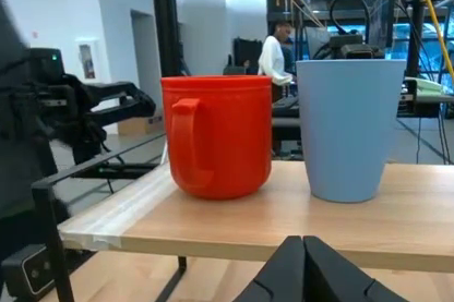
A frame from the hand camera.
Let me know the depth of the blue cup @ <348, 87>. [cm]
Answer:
22.9cm
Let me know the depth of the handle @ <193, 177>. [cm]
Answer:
26.1cm
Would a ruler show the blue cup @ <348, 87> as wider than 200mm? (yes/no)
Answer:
No
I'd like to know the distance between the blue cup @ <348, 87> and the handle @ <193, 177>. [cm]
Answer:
12.6cm
